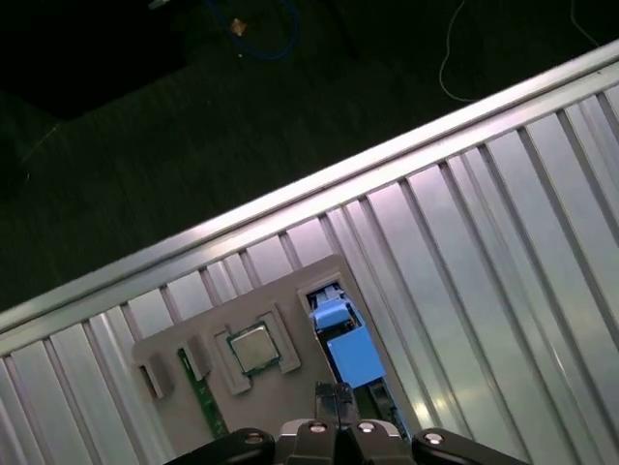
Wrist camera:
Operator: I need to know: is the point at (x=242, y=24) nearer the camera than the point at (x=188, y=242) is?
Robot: nope
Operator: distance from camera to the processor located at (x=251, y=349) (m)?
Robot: 0.326m
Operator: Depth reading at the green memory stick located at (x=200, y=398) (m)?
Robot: 0.317m
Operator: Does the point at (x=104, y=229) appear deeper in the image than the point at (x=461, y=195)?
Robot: yep
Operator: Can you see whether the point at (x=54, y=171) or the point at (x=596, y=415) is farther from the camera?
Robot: the point at (x=54, y=171)
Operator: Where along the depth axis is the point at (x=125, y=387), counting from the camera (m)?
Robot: 0.344m
